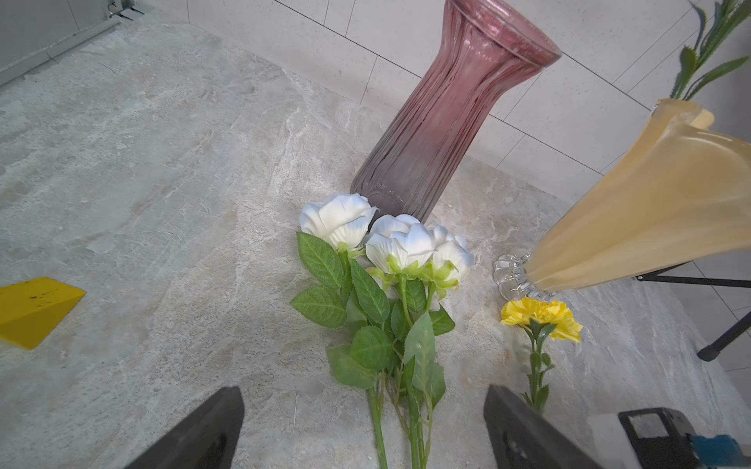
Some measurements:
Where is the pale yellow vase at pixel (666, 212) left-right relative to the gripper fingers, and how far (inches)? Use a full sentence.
The sideways correction needed to align the end effector with the pale yellow vase at pixel (666, 212) is 9.6 inches to the right.

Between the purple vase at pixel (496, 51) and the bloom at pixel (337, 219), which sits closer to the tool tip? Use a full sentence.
Relative to the fingertips, the closer of the purple vase at pixel (496, 51) and the bloom at pixel (337, 219) is the bloom.

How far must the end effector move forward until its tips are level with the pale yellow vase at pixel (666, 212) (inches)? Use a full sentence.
The remaining forward travel before the fingers are even with the pale yellow vase at pixel (666, 212) is 5.4 inches.

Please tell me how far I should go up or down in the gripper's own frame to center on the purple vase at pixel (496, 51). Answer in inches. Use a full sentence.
The TCP, moving up or down in gripper coordinates to center on the purple vase at pixel (496, 51), needs to go 4.7 inches up.

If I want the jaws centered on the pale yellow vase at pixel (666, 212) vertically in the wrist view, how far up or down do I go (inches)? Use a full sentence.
Measured in the wrist cam image, the pale yellow vase at pixel (666, 212)'s vertical distance from the end effector's aim line is 0.6 inches up.

